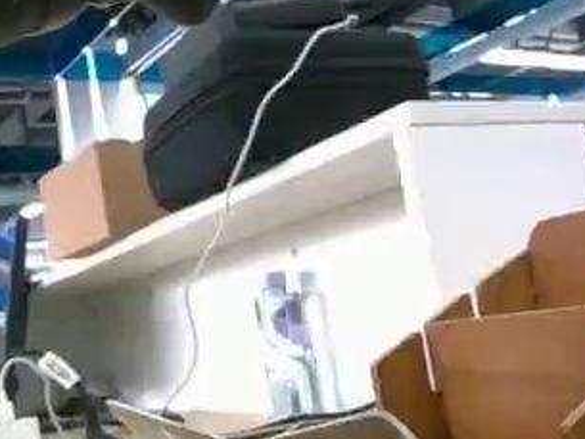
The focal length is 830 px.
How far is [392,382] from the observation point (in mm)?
263

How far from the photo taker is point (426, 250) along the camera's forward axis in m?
0.55

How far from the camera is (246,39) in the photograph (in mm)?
696

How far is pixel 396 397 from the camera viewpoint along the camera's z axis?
0.860ft
